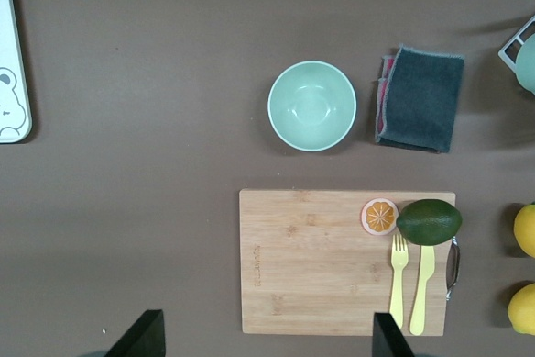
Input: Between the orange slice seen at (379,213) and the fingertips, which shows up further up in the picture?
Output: the orange slice seen at (379,213)
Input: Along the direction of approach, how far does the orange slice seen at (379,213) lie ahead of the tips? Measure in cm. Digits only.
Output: 37.7
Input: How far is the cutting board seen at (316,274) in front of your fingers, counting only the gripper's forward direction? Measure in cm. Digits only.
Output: 38.9
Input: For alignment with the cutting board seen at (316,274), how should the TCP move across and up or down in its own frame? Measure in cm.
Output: right 4.8, down 11.8
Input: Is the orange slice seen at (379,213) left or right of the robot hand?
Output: right
